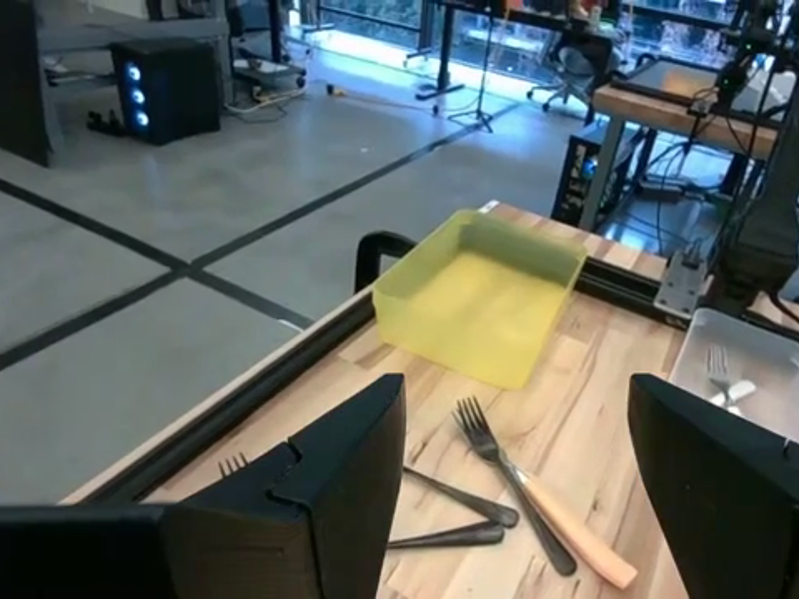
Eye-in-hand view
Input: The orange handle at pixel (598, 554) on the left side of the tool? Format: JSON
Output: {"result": false}
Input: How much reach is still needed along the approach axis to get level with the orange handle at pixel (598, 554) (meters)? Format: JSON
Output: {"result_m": 0.219}
